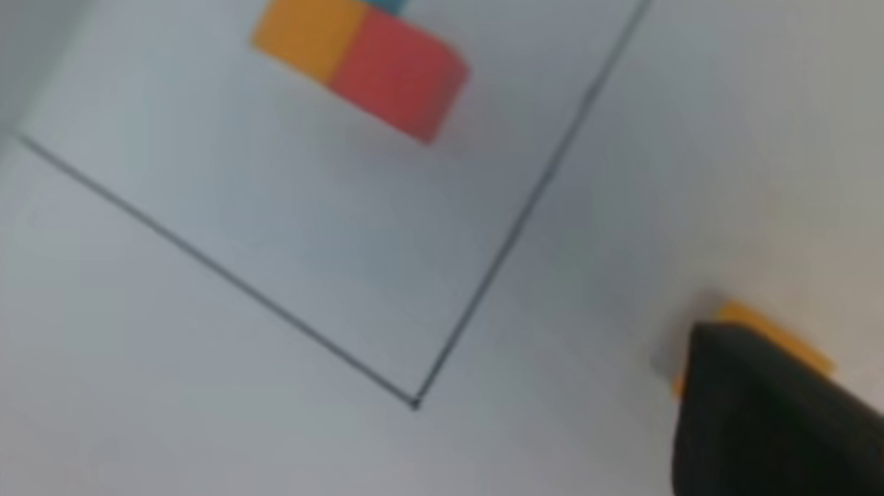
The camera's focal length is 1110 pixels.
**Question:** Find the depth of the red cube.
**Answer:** About 17.7 in

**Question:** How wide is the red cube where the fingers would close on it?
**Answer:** About 2.0 in

